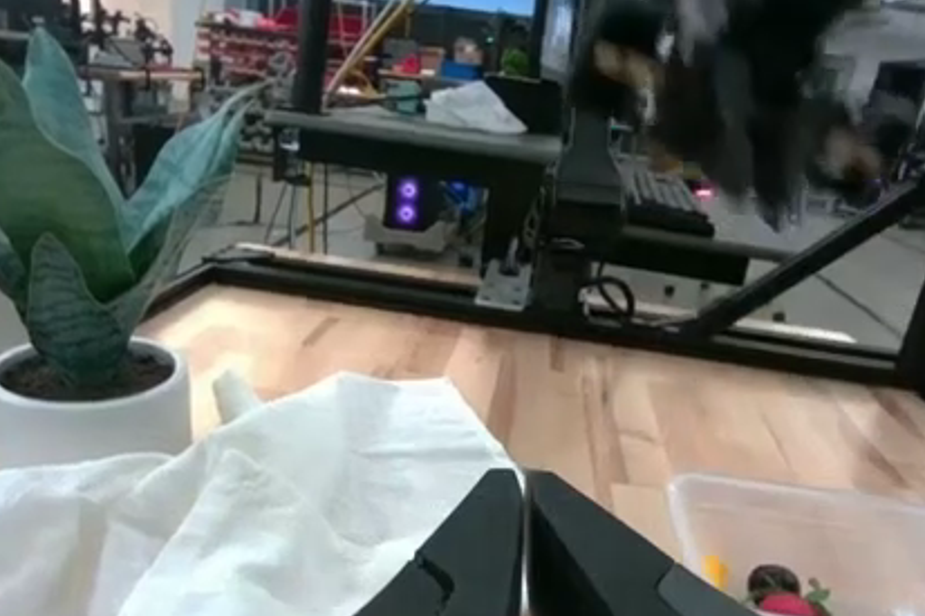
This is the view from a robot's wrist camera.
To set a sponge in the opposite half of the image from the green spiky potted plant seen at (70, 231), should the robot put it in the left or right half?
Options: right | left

right

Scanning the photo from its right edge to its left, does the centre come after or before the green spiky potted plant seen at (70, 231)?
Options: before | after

before

